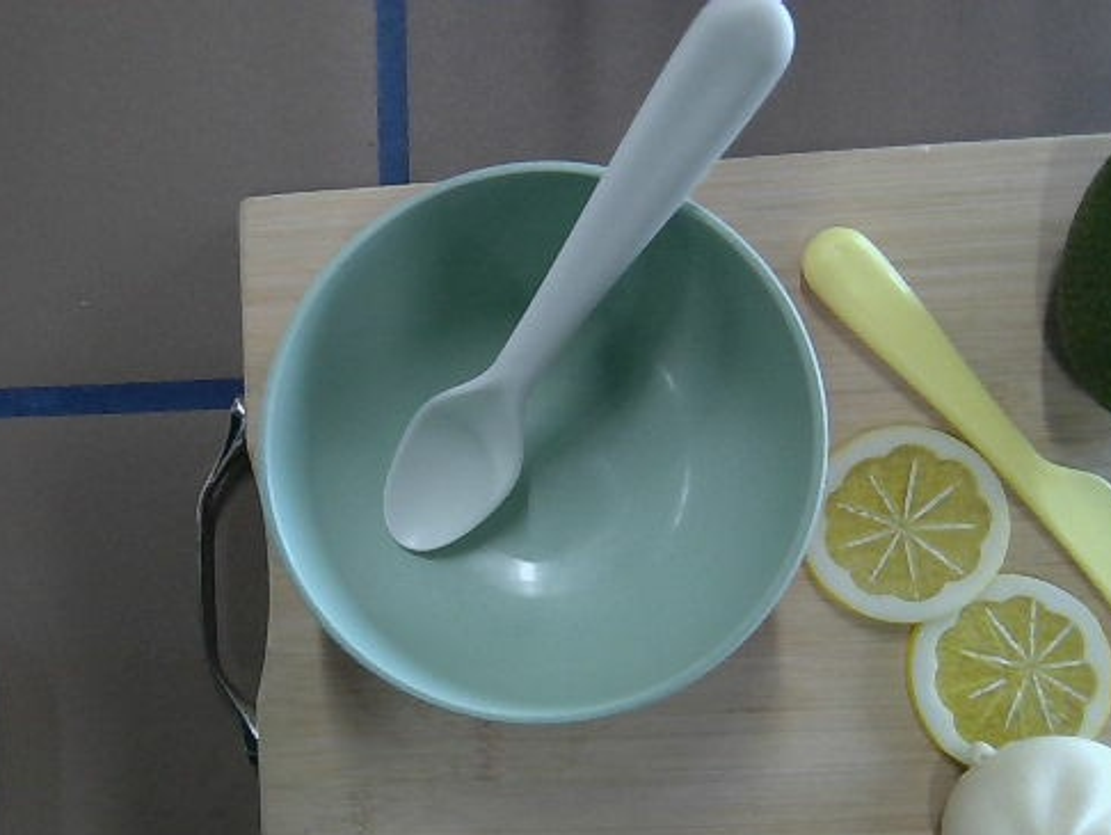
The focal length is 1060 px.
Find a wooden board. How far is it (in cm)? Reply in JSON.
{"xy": [750, 813], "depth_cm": 32.2}
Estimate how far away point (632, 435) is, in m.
0.301
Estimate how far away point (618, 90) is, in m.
0.342
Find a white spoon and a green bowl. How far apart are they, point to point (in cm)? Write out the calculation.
White spoon: pixel (462, 447), depth: about 29.3 cm
Green bowl: pixel (650, 536), depth: about 29.5 cm
Gap in the image plane: about 5.8 cm
Depth gap = 29.5 - 29.3 = 0.2 cm
Straight-line distance = sqrt(gap in the image plane^2 + depth gap^2) = sqrt(5.8^2 + 0.2^2) = 5.8 cm
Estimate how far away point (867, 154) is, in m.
0.323
